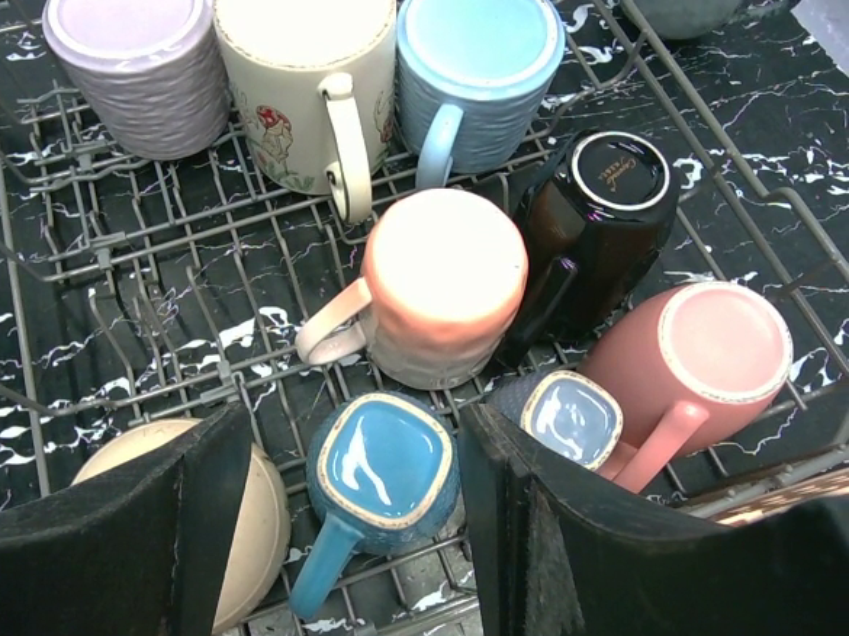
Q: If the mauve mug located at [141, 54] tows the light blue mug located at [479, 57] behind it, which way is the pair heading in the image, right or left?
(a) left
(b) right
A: (a) left
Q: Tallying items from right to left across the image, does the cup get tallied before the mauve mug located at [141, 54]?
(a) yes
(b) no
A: (a) yes
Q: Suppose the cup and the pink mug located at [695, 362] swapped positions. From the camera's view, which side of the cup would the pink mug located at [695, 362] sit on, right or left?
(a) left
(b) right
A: (a) left
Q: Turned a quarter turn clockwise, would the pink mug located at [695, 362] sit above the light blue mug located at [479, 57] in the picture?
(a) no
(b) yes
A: (a) no
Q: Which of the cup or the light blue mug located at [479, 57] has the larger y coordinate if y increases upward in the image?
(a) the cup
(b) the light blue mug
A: (b) the light blue mug
